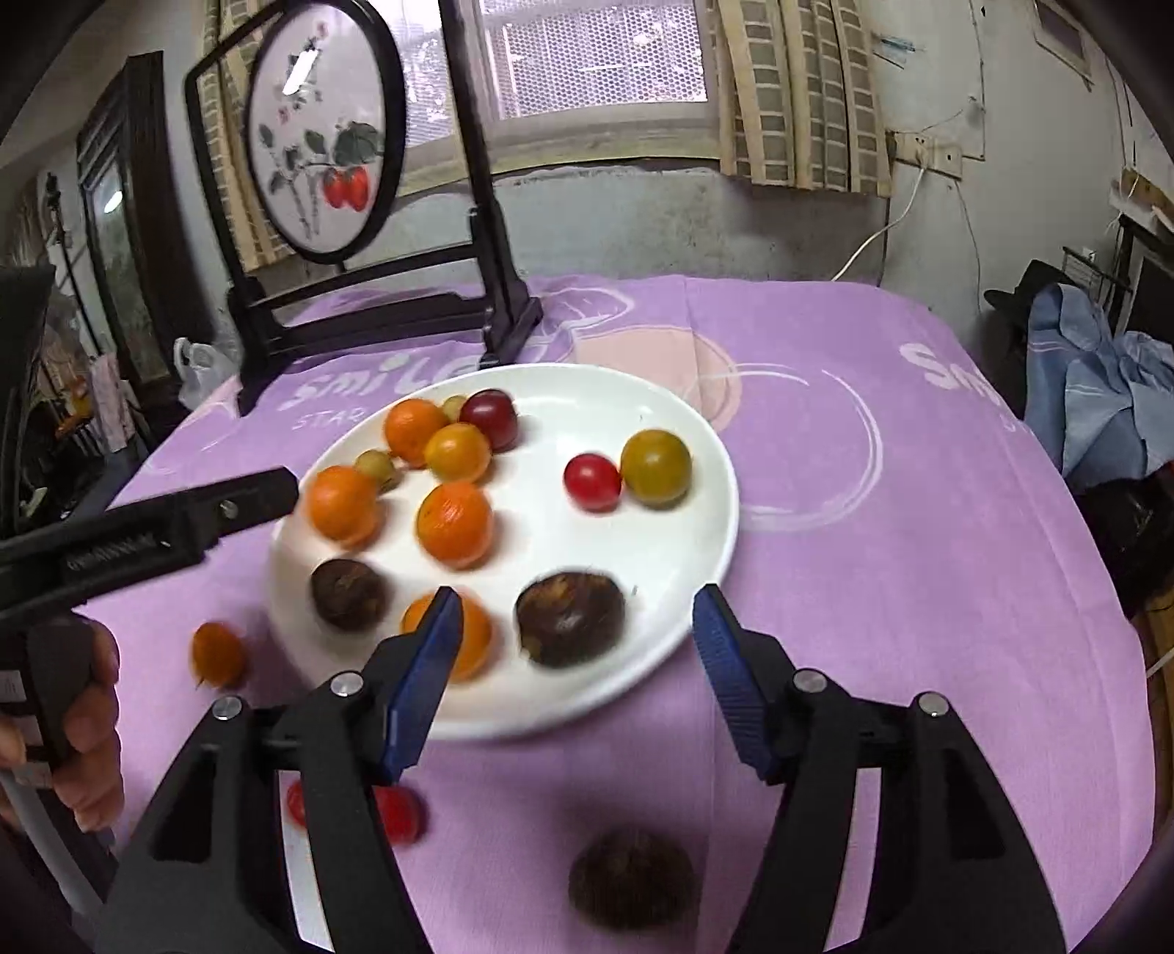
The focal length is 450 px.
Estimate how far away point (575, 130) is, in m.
0.75
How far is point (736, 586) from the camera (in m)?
0.20
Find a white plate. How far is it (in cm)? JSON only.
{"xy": [572, 409], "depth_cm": 30.0}
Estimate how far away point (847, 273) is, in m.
0.79
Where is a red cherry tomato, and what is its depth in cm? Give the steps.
Pixel: (588, 478)
Endpoints: (563, 482), (621, 482)
Size in pixels = 621 - 563 = 58 px
True size ≈ 2.9 cm
Distance from the camera = focal length · true size / size in pixels = 450 · 2.9 / 58 = 22.5 cm
